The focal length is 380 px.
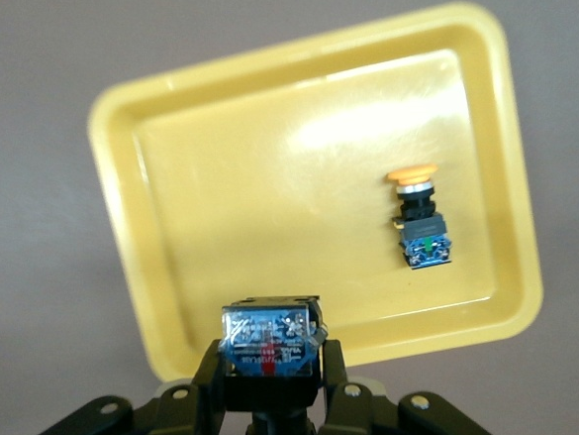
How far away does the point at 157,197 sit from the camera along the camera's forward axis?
1.131 feet

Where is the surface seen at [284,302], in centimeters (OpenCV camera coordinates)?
(-0.2, 3.2, 14.3)

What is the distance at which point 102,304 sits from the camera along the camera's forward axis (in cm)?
36.2

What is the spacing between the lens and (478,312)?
31.8cm

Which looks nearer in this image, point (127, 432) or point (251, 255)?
point (127, 432)

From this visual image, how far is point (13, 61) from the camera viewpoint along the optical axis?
0.344m

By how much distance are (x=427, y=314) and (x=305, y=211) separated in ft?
0.457

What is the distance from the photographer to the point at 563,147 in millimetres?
306

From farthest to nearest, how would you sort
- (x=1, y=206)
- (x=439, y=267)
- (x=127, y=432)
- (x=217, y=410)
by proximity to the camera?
(x=1, y=206) → (x=439, y=267) → (x=217, y=410) → (x=127, y=432)

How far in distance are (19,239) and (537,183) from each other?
18.32 inches

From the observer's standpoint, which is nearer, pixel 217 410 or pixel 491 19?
pixel 217 410

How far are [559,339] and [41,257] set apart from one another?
18.71 inches

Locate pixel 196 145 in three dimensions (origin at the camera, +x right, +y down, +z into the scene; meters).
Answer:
(-0.081, -0.063, 0.336)

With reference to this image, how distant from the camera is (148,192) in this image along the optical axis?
344 mm

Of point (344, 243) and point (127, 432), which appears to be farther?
point (344, 243)

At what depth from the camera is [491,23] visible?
10.96 inches

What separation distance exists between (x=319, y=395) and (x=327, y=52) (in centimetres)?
25.6

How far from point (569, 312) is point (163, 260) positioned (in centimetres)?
36.0

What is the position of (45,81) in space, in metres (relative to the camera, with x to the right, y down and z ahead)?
(-0.216, -0.120, 0.343)

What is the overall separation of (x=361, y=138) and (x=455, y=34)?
105 mm

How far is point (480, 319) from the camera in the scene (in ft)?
1.022

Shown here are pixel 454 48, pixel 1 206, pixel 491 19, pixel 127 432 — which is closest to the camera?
pixel 127 432

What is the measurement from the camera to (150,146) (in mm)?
340
